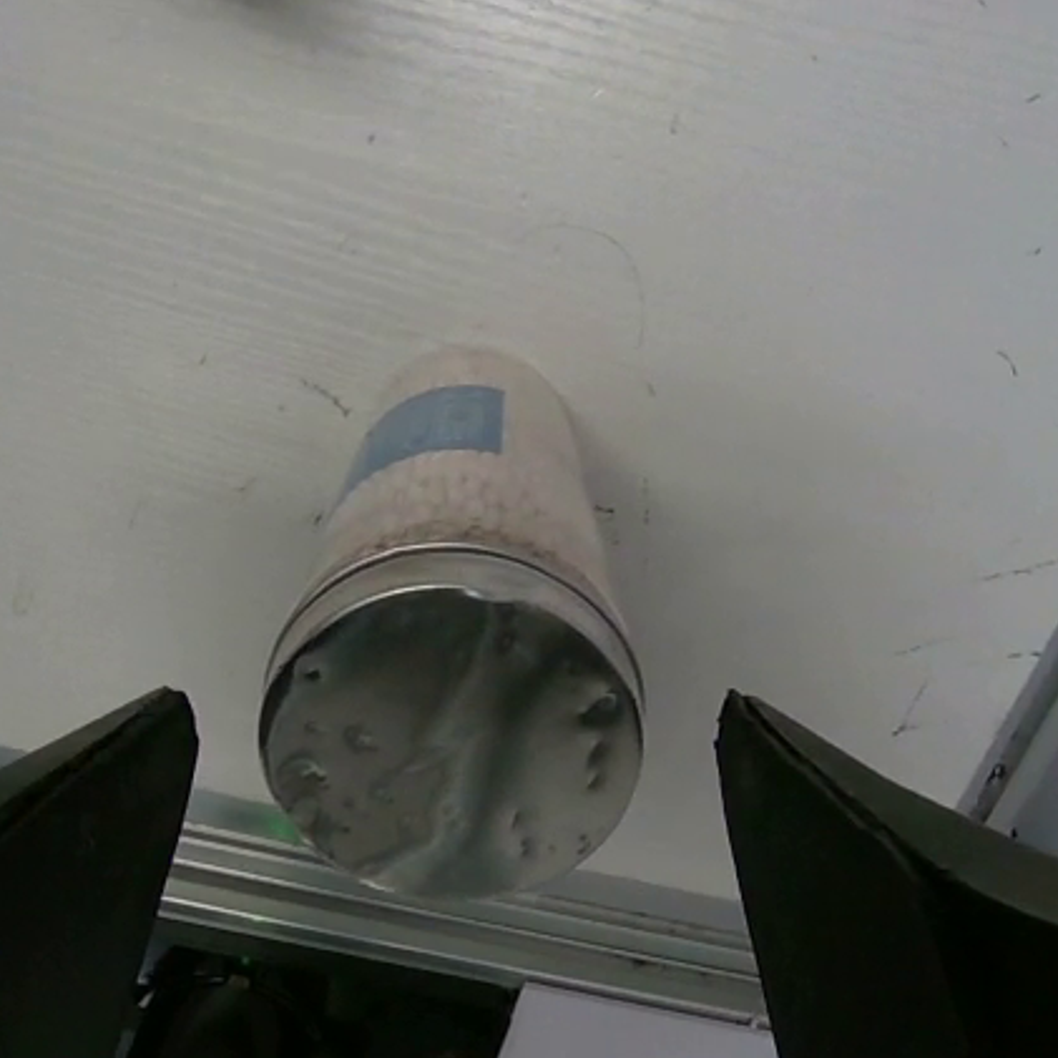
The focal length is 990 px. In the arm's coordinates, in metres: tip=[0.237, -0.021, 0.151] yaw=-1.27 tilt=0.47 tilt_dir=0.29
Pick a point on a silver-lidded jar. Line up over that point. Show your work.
Silver-lidded jar: pixel (453, 677)
Spot straight below the gripper: (454, 712)
Offset right in the picture: about 0.000 m
Offset up in the picture: about 0.009 m
Picture right, in the arm's axes = (cos(yaw), sin(yaw)) = (cos(-1.27), sin(-1.27)) = (0.296, -0.955)
Picture up, in the arm's axes = (-sin(yaw), cos(yaw)) = (0.955, 0.296)
Move = offset right * picture right + offset up * picture up = 0.000 * (0.296, -0.955) + 0.009 * (0.955, 0.296) = (0.009, 0.003) m
Target = tip + move = (0.237, -0.021) + (0.009, 0.003) = (0.246, -0.018) m
Distance to move = sqrt(0.009^2 + 0.003^2) = 0.009 m
Lined up before the move (within 0.02 m)? 0.009 < 0.02, so yes
